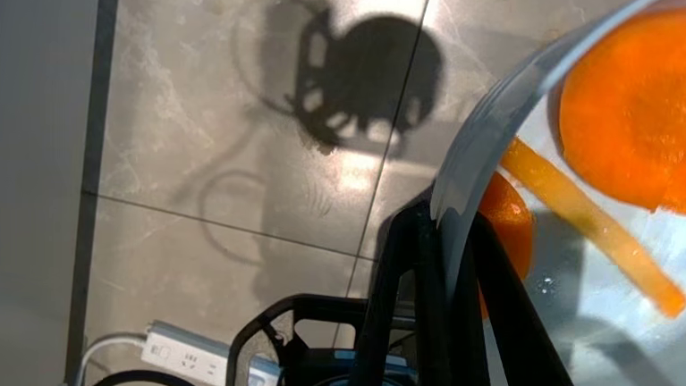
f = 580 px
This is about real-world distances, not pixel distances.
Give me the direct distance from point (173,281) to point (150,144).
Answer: About 20.5 centimeters.
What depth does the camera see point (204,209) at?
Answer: About 84.2 centimeters.
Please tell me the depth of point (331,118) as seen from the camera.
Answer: About 80.0 centimeters.
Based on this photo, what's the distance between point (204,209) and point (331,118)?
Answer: About 22.2 centimeters.
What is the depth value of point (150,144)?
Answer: About 81.8 centimeters.
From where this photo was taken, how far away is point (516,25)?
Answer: About 76.0 centimeters.
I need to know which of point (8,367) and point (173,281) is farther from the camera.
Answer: Point (173,281).
